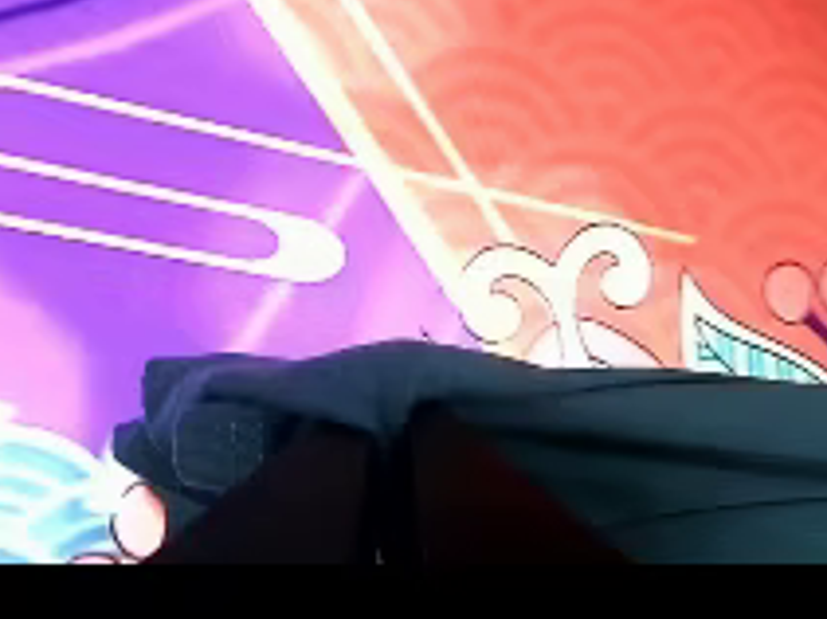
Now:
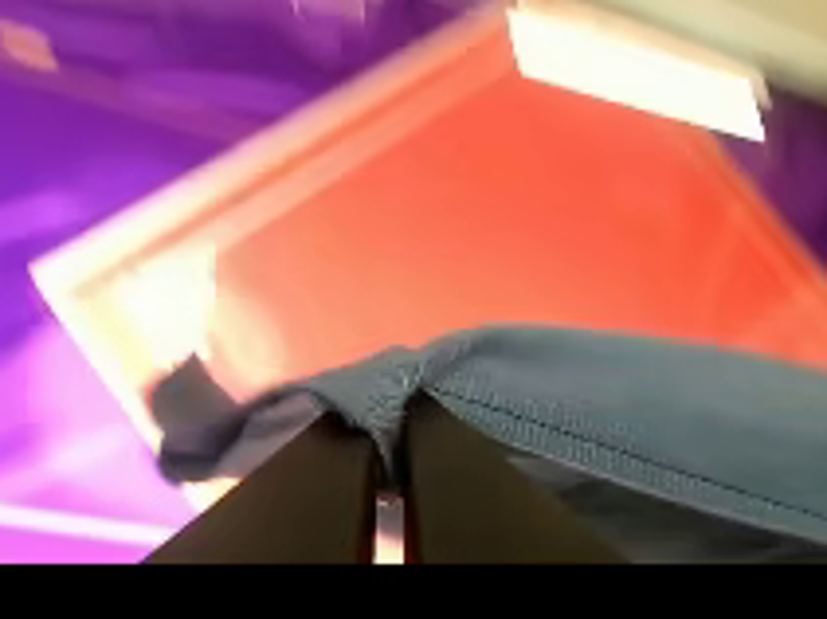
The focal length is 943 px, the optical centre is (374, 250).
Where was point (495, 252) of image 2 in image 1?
out of view
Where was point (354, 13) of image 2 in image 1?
out of view
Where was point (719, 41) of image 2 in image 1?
out of view
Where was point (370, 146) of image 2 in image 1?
out of view
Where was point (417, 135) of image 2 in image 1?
out of view
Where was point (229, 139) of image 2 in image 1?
out of view
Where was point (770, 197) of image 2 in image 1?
out of view
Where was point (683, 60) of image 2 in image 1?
out of view
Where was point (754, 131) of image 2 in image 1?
out of view
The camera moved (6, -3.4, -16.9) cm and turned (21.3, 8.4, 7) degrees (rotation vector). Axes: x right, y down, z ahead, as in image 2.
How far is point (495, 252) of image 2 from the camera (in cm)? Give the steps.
Match in image 1: out of view, so can't triangulate
Depth: about 71.0 cm
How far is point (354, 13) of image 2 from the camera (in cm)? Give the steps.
Match in image 1: out of view, so can't triangulate
Depth: about 73.1 cm
